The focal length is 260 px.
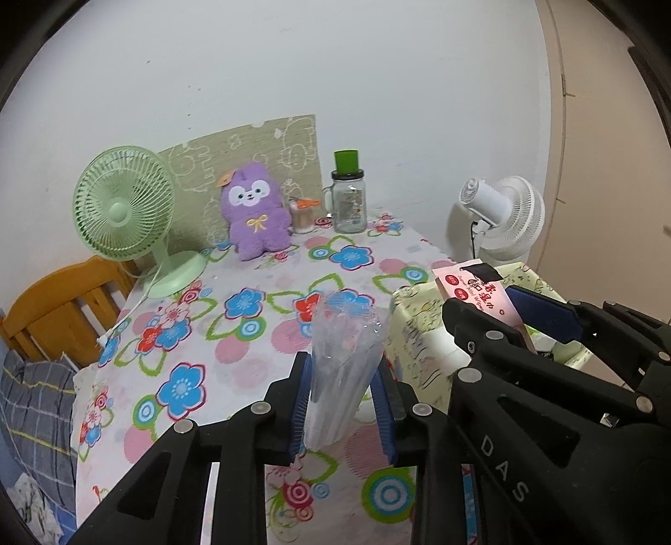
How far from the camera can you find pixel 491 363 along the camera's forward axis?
7.0cm

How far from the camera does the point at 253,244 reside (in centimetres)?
51.2

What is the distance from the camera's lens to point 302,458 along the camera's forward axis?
0.699 ft

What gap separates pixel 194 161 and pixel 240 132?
5.06 inches

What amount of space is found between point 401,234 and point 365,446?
455 mm

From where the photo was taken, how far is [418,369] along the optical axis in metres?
0.195

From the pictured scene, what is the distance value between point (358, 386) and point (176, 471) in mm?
86

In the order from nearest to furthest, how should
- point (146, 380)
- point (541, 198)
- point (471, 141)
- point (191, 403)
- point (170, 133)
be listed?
point (191, 403) → point (146, 380) → point (170, 133) → point (541, 198) → point (471, 141)

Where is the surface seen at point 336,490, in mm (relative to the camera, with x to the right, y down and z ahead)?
(-2, 180, 186)

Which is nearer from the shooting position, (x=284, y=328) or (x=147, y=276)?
(x=284, y=328)

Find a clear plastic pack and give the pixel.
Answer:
(342,369)

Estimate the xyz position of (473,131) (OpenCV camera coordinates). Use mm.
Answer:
(449, -539, 647)

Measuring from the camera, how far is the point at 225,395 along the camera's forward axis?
0.274 metres

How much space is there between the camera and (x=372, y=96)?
1.713 ft

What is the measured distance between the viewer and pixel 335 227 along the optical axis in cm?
57.9

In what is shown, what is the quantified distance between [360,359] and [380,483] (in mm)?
162

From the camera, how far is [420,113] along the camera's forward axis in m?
0.580

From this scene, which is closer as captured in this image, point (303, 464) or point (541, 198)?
point (303, 464)
